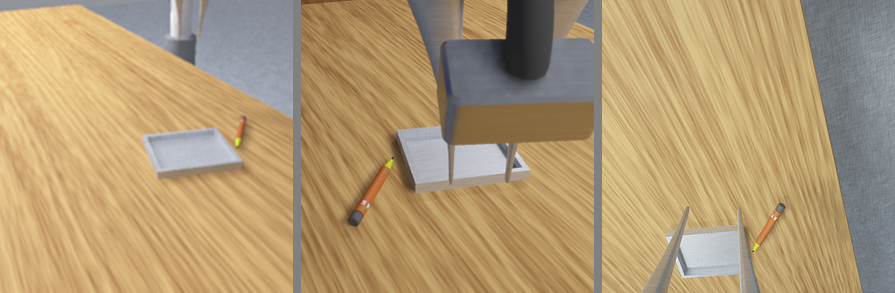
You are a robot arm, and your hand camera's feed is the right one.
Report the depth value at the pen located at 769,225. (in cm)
27.2 cm, roughly.

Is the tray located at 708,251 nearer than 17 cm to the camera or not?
nope

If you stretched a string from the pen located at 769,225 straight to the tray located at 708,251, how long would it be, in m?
My estimate is 0.122 m.

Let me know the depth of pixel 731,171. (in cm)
Estimated at 24.2 cm.

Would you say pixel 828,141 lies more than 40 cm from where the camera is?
nope

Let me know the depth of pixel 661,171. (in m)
Maybe 0.233 m.

